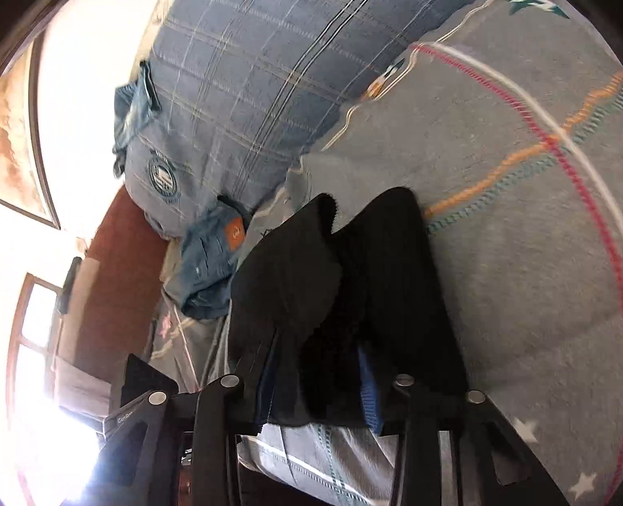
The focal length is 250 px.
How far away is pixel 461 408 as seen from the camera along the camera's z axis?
0.056 metres

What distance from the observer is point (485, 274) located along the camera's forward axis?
0.092 metres

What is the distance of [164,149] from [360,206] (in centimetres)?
53.3

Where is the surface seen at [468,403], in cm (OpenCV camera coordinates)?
(5.3, 4.9, 5.8)

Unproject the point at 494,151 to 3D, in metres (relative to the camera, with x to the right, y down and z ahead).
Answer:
(0.100, -0.058, 0.097)

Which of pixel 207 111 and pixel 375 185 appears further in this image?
pixel 207 111

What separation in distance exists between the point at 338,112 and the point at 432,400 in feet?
1.336

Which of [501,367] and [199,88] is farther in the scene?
[199,88]

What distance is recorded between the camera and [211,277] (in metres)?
0.498

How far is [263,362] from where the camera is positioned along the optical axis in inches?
3.42

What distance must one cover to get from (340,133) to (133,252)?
79.6 cm

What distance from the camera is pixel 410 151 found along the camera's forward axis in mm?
160

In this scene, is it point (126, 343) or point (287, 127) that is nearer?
point (287, 127)

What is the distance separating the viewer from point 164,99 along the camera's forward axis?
38.2 cm

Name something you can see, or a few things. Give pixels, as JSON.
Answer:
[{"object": "pants", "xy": [347, 298]}]

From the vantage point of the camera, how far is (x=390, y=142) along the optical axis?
0.184 metres

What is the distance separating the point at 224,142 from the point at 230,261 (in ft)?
0.823

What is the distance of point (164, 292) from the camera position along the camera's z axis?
2.043 ft
